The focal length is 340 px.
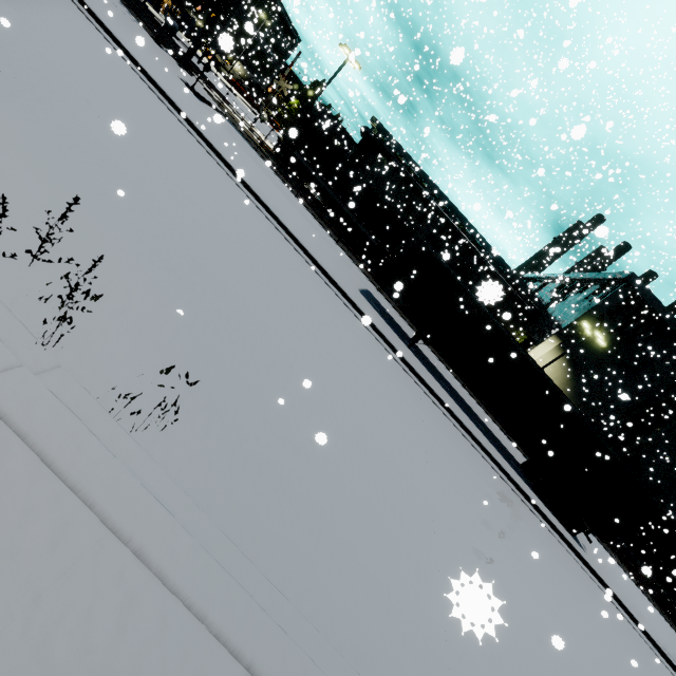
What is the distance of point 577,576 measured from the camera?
12.1 m

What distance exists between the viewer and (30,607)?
5.85 feet

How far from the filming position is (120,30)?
14.7 m

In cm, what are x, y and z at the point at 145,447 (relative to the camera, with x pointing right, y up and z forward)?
(-180, -102, 315)

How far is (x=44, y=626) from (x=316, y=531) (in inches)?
108

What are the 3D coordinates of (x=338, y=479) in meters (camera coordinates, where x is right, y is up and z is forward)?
(0.01, -2.13, 5.11)

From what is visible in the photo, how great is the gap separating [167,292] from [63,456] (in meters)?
3.15

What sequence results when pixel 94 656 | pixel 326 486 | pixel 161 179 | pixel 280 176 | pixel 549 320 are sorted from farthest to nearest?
pixel 549 320 > pixel 280 176 > pixel 161 179 > pixel 326 486 > pixel 94 656

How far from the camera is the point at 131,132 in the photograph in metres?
8.27

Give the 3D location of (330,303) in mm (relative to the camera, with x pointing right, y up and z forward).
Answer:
(-271, 1175, 11570)

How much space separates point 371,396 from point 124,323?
592 centimetres

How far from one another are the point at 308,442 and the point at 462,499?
18.1 ft

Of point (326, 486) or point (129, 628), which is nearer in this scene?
point (129, 628)

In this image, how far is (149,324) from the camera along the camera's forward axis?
4262 millimetres

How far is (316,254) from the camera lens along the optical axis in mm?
14156

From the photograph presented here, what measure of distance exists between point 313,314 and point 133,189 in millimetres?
4896

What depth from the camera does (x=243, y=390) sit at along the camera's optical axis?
15.8 ft

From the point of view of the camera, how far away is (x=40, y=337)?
10.1 ft

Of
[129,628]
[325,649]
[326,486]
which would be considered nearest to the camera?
[129,628]

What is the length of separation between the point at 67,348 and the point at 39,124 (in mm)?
4751

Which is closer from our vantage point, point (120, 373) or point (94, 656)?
point (94, 656)

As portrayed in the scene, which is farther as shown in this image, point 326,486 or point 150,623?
point 326,486

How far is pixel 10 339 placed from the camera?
111 inches
